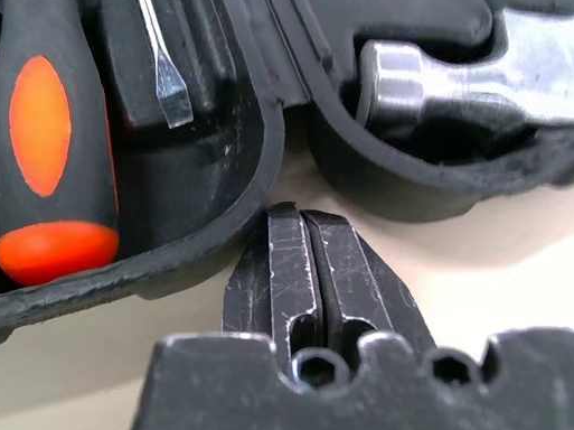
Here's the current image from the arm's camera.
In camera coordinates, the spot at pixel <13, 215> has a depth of 8.0 cm.
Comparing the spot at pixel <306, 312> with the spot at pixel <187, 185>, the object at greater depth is the spot at pixel <187, 185>.
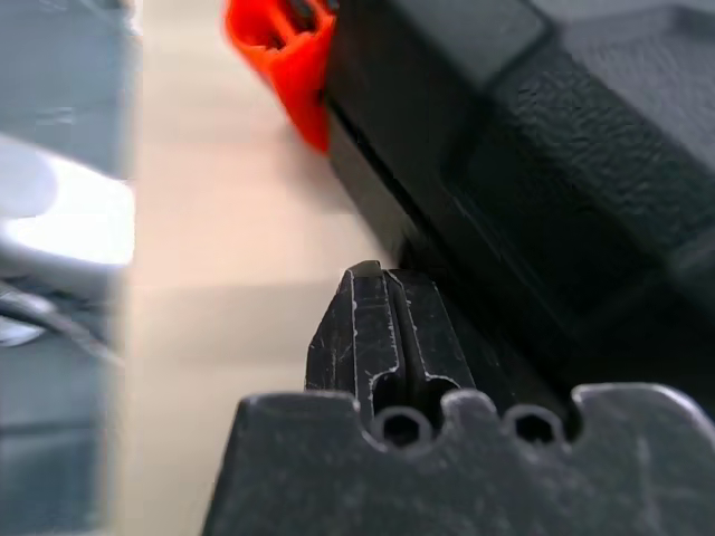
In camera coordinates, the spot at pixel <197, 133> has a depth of 12.3 cm.
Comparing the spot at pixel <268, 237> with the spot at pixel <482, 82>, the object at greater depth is the spot at pixel <268, 237>.
